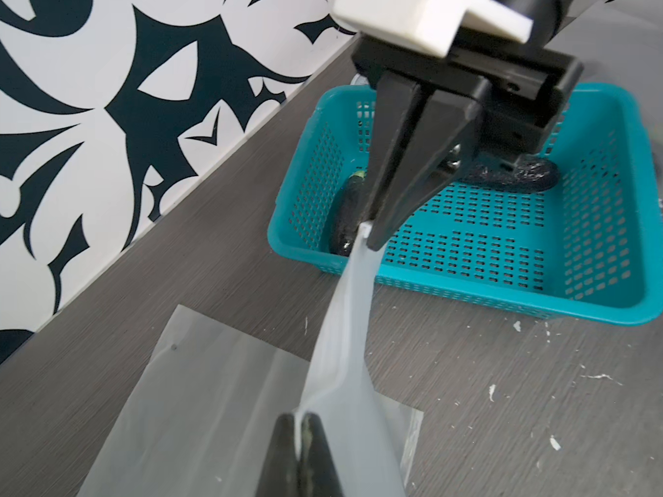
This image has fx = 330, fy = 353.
What is the depth value of the spot at pixel column 87, row 111? Answer in centimeters. No need to be exact. Answer in a sentence.
Answer: I'd say 42 cm.
The spot at pixel column 202, row 379 or the spot at pixel column 447, row 440: which one is farther away from the camera? Answer in a sentence.
Answer: It's the spot at pixel column 202, row 379.
Which of the bench located at column 525, row 423 or the spot at pixel column 311, row 410 is the shorter distance from the camera? Answer in a sentence.
Answer: The spot at pixel column 311, row 410 is closest.
